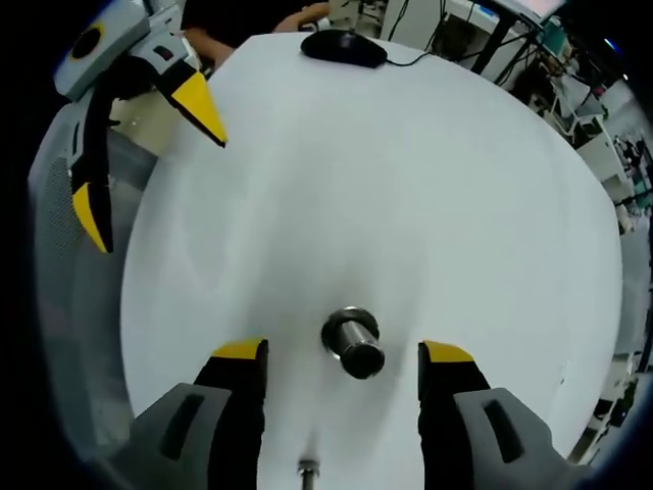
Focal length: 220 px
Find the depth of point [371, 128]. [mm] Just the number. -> 177
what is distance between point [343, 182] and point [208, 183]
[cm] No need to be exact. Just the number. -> 12
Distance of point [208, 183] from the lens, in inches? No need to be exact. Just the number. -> 6
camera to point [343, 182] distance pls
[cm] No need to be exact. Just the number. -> 17
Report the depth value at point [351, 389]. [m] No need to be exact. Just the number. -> 0.14
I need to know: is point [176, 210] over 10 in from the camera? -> no
